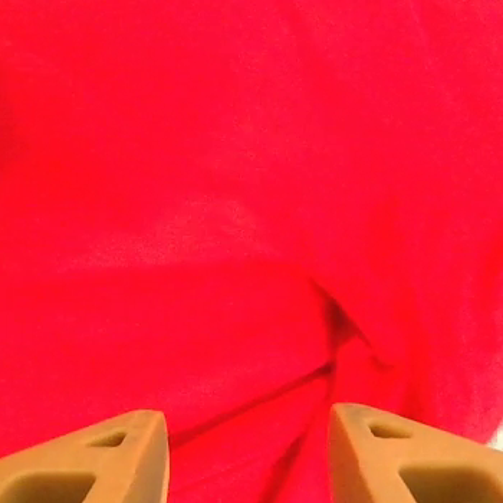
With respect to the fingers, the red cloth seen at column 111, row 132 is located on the left.
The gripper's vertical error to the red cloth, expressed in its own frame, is 27 millimetres up.
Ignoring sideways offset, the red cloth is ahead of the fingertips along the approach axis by 83 millimetres.
